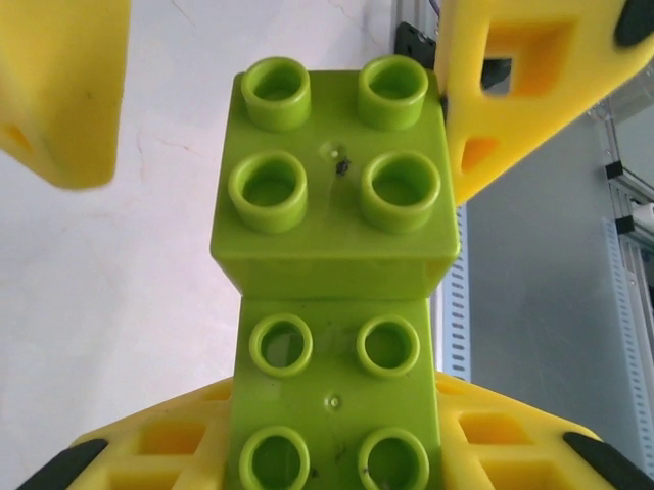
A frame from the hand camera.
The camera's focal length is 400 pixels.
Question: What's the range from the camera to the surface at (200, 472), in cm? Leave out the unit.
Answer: 6

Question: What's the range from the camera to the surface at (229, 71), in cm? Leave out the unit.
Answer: 36

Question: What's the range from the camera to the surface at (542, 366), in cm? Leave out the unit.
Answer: 49

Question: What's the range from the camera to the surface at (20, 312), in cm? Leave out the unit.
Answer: 24

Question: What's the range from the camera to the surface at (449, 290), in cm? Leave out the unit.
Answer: 44

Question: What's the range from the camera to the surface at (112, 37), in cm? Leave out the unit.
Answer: 9

